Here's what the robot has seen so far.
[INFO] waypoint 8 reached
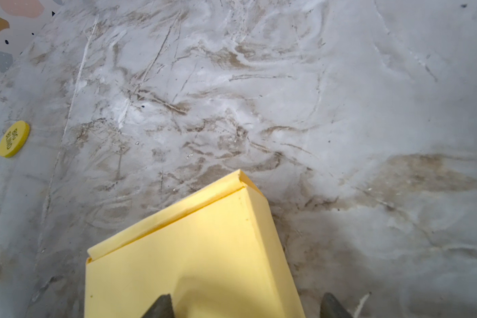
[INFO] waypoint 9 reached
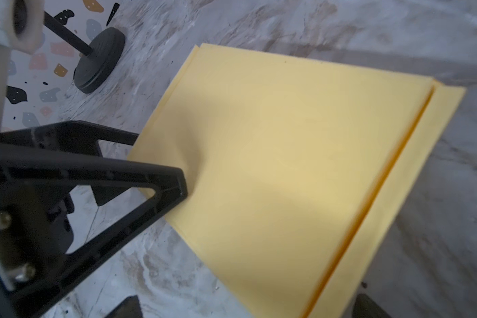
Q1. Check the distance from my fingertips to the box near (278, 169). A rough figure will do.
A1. Distance from the claw tips to the box near (278, 169) is estimated at 6 cm.

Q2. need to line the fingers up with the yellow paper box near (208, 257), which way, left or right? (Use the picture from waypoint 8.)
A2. Relative to the gripper, the yellow paper box near (208, 257) is on the left.

